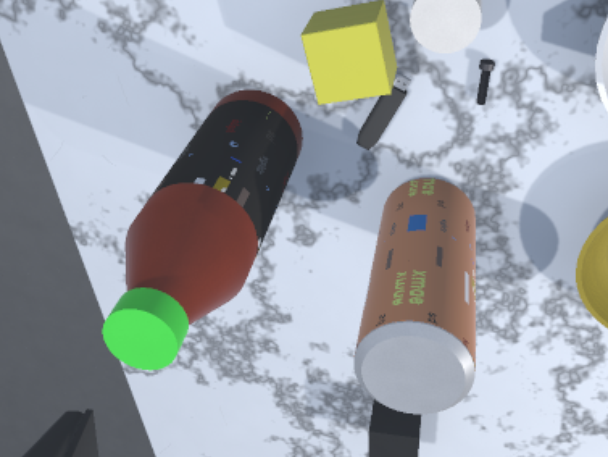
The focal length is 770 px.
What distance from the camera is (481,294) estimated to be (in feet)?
1.555

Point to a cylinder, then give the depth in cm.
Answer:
(447, 8), 34.2 cm

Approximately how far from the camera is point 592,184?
420mm

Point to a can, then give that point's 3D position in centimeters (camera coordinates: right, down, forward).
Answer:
(421, 301), at (5.2, 3.2, 34.1)

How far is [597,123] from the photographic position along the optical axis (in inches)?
15.76

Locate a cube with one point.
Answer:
(350, 52)

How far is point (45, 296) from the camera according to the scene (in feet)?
6.140

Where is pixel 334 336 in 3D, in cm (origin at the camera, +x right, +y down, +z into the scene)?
(2.0, 7.1, 51.5)

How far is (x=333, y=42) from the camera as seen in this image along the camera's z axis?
365mm

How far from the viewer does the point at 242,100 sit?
415 mm

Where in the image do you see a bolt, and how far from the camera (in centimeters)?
[484, 79], 39.3 centimeters

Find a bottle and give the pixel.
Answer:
[204, 226]

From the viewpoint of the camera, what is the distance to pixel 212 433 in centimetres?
59.0

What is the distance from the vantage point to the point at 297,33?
40.5 centimetres

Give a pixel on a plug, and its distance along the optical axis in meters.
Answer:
(383, 113), 0.412 meters

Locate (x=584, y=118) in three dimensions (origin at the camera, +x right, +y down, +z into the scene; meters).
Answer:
(0.147, -0.058, 0.400)
